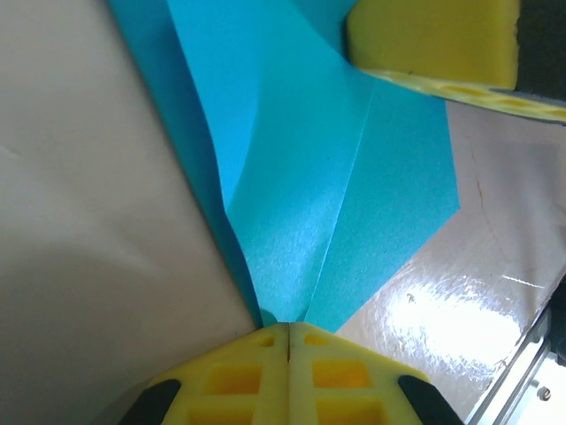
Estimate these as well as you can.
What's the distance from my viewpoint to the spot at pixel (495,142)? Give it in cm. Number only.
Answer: 15.6
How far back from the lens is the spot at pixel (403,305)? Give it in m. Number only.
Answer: 0.131
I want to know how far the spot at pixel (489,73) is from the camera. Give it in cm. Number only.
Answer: 6.8
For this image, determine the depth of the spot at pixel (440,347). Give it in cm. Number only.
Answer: 15.4
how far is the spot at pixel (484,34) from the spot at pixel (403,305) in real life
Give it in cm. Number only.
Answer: 9.5
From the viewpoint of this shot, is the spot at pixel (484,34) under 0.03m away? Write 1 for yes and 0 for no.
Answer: 0
